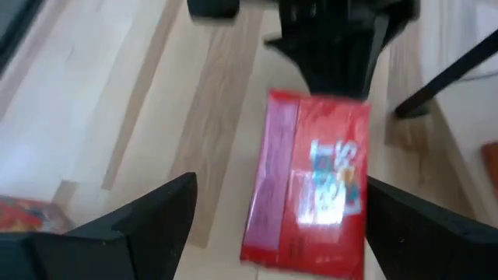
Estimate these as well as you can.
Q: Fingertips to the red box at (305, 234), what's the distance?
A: 3.0 cm from the fingertips.
